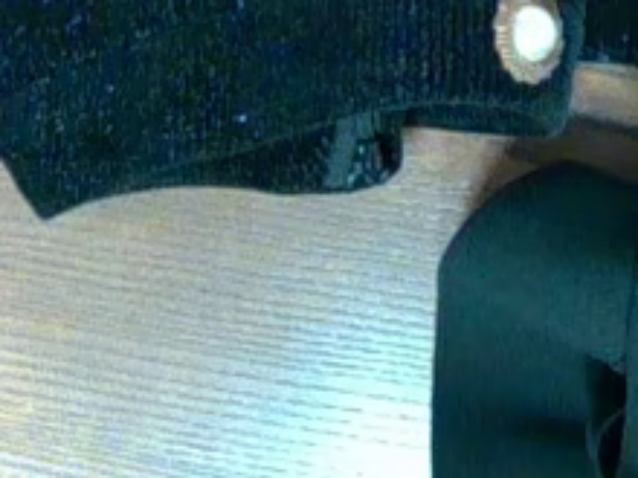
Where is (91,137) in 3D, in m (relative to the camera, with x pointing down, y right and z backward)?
(-0.027, -0.059, -0.278)

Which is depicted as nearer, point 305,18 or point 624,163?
point 305,18

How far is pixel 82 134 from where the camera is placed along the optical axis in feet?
0.915

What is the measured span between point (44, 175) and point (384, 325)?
0.106m

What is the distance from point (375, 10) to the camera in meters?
0.230

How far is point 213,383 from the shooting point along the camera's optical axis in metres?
0.321

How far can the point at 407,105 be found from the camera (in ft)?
0.737

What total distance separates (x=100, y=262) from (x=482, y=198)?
125 mm

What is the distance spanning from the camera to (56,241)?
1.088ft

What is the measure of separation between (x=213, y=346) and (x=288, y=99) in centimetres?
10.6

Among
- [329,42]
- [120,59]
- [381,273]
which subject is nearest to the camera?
[329,42]

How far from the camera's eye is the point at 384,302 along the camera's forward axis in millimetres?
305

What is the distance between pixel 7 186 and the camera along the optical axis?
33.4cm

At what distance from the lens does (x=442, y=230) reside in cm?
29.9

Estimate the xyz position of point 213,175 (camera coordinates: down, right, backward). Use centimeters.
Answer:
(-1.8, -2.8, -28.7)

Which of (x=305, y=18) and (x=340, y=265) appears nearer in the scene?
(x=305, y=18)

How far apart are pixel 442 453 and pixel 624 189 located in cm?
9.6

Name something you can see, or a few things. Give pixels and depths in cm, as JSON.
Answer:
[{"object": "pale button", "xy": [532, 33], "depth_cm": 22.1}]
